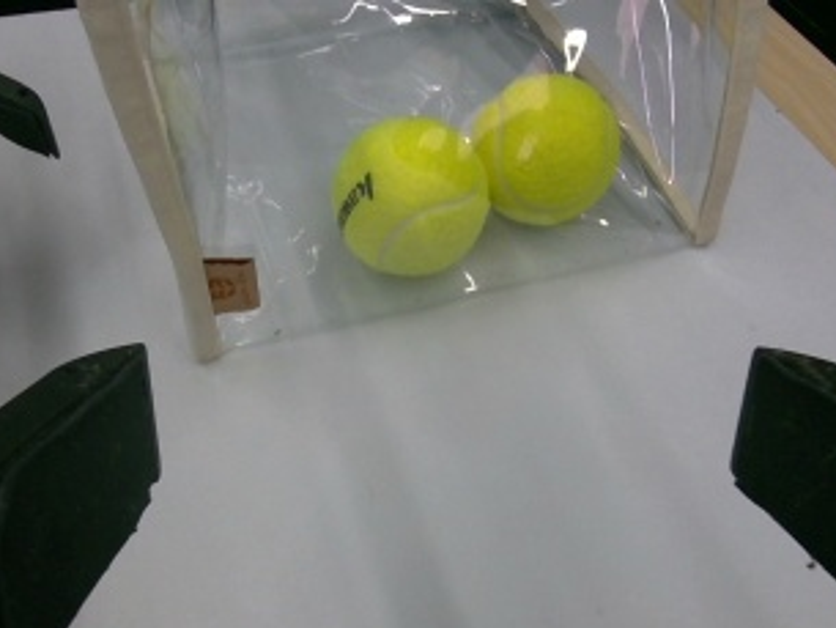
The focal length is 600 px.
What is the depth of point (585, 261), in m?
0.283
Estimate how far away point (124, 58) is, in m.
0.140
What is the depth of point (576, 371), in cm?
25.3
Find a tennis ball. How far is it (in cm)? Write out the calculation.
Pixel: (409, 190)
Opposite edges: (411, 119), (411, 275)
Size in the image = 275 − 119 = 156 px
Actual size ≈ 6.3 cm
Depth = focal length × actual size / size in the image = 600 × 6.3 / 156 = 24.2 cm
